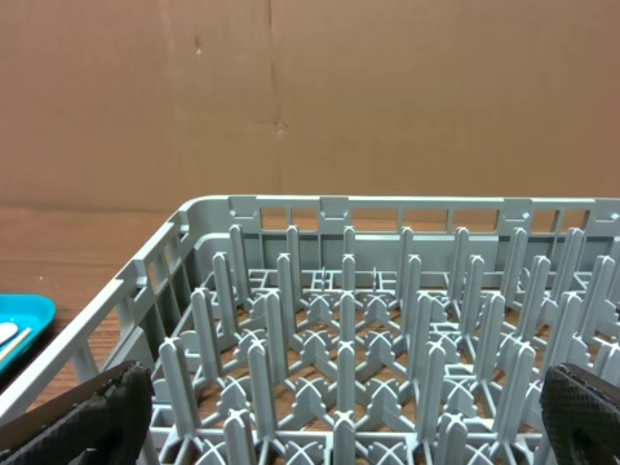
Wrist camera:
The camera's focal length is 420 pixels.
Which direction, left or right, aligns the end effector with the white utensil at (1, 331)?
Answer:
left
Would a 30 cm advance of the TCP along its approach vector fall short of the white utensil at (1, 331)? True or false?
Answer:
false
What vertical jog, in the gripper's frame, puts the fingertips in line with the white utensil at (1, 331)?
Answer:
16.9 cm down
